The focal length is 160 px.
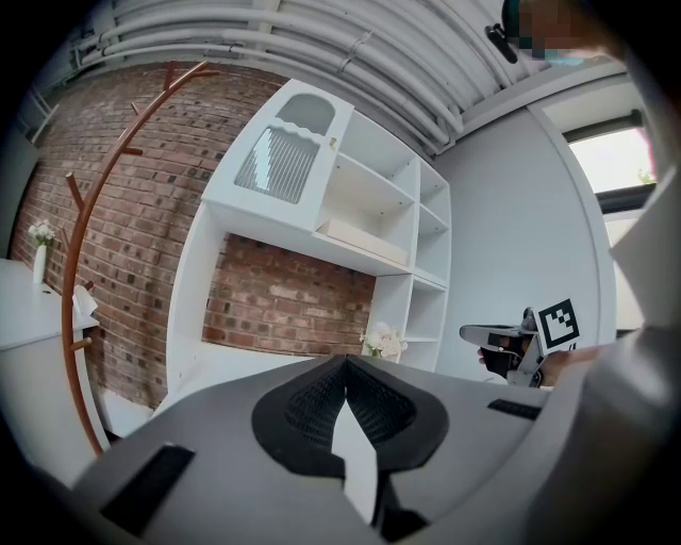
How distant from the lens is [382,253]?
52.5 cm

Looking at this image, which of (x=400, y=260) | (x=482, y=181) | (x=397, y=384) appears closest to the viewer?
(x=397, y=384)

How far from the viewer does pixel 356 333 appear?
0.82 metres

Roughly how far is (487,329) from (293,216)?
0.46 metres

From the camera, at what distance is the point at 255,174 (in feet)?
1.17

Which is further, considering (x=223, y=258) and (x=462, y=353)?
(x=462, y=353)

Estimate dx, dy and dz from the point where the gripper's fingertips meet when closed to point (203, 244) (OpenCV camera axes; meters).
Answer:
(-0.392, -0.135, 0.251)

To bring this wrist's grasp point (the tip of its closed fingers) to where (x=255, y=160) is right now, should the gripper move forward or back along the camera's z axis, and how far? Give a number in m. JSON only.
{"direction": "forward", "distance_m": 0.244}

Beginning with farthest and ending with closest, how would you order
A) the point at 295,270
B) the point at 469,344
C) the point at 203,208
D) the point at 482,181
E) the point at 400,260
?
1. the point at 482,181
2. the point at 469,344
3. the point at 295,270
4. the point at 400,260
5. the point at 203,208

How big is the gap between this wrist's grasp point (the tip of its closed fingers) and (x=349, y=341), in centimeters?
75.2

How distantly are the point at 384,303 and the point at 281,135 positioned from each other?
2.400 feet

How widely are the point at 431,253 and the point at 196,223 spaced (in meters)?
0.98

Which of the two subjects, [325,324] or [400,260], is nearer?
[400,260]

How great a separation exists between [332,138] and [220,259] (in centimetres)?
61.0

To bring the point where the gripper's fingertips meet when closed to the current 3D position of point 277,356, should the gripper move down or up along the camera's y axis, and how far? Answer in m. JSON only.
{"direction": "down", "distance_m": 0.269}

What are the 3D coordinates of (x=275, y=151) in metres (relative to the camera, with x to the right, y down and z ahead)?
(-0.194, -0.351, 0.378)

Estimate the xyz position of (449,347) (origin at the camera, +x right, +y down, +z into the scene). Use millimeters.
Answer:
(702, 486, 890)

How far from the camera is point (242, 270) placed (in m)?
0.60

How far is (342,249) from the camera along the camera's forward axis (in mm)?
492

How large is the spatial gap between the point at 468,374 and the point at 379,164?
1.34 metres

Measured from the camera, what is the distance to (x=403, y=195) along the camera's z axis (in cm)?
61.0

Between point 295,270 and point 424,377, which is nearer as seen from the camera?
point 424,377

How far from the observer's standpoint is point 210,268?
1.484ft

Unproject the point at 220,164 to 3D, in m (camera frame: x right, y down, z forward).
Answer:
(-0.313, -0.281, 0.308)

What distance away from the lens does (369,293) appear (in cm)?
87.1

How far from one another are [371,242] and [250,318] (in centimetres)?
56.5

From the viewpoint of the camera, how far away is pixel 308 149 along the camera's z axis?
418 millimetres
